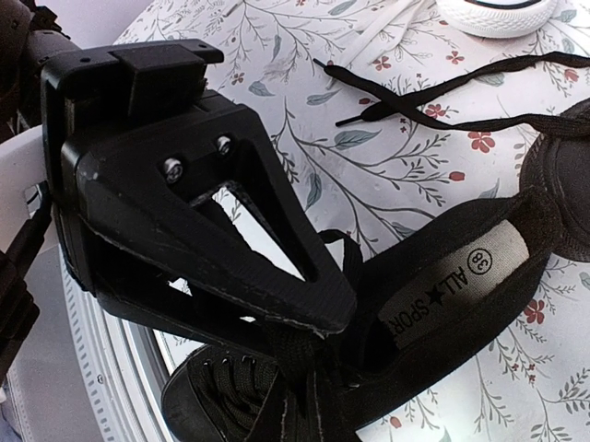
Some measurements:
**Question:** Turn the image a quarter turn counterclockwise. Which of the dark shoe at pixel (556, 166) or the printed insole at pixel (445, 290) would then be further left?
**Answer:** The dark shoe

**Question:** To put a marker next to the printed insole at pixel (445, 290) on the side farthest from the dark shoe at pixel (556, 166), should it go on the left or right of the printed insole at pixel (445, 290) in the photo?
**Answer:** Left

